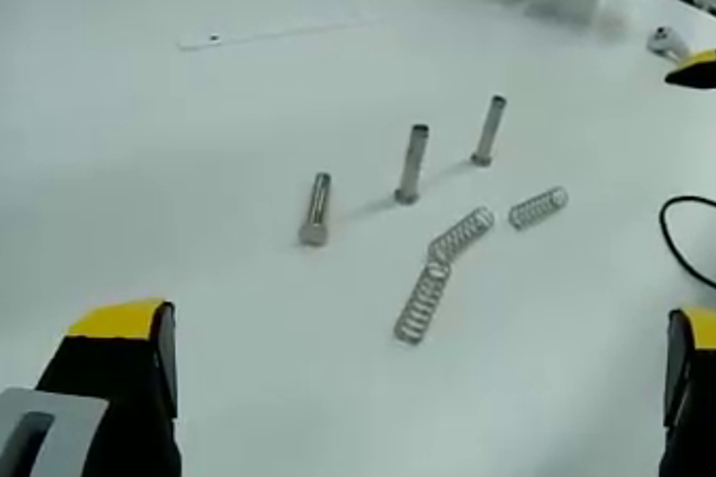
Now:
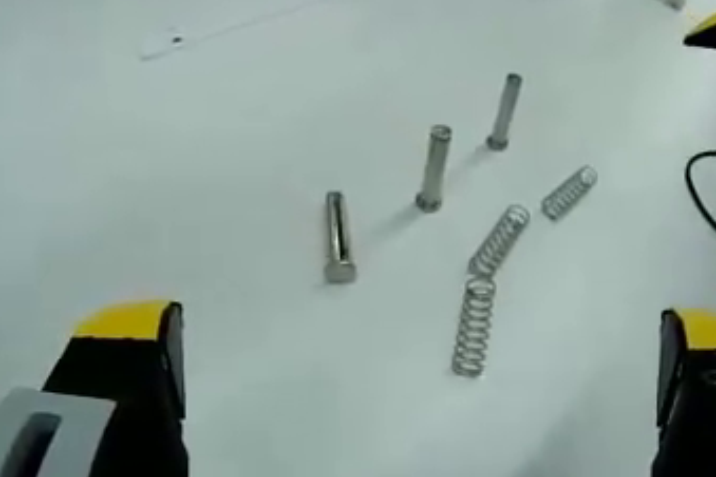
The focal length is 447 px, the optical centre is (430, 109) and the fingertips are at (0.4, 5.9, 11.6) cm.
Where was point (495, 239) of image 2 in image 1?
[457, 232]
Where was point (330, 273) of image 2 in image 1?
[304, 234]
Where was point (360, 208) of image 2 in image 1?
[344, 193]
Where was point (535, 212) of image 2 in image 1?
[501, 218]
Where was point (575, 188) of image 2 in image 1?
[544, 205]
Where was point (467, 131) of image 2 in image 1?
[455, 147]
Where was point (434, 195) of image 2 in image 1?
[410, 190]
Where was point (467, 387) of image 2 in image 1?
[410, 353]
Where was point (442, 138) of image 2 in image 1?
[420, 133]
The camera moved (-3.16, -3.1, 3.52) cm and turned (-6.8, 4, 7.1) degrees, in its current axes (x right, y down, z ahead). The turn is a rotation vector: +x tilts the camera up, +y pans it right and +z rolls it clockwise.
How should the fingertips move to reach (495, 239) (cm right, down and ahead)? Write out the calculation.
In image 1: (457, 232)
Lens distortion: small
Without the rotation = (457, 232) rotated by (6.8, -4, -7.1) degrees = (437, 174)
Disparity in y = 174 − 239 = -65 px
Pixels from centre = 174 − 109 = 65 px
Depth = (focal length × move down − pixels from centre × move ahead) / disparity = (447 × (-3.1) − 65 × 3.52) / (-65) = (-1385.7 − 228.8) / (-65) = -1614.5 / (-65) = 24.8 cm
Right of the camera ≈ 3.8 cm
Down from the camera ≈ 7.6 cm
Offset = (right, down, depth) − fingertips = (3.8, 7.6, 24.8) − (0.4, 5.9, 11.6) = (3.4, 1.7, 13.2) cm
Between the fingers? no
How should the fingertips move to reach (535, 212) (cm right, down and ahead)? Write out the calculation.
In image 1: (501, 218)
Lens distortion: small
Without the rotation = (501, 218) rotated by (6.8, -4, -7.1) degrees = (478, 155)
Disparity in x = 478 − 535 = -57 px
Pixels from centre = 478 − 430 = 48 px
Depth = (focal length × move right − pixels from centre × move ahead) / disparity = (447 × (-3.16) − 48 × 3.52) / (-57) = (-1412.52 − 168.96) / (-57) = -1581.48 / (-57) = 27.7 cm
Right of the camera ≈ 6.8 cm
Down from the camera ≈ 6.6 cm
Offset = (right, down, depth) − fingertips = (6.8, 6.6, 27.7) − (0.4, 5.9, 11.6) = (6.4, 0.7, 16.1) cm
Between the fingers? no
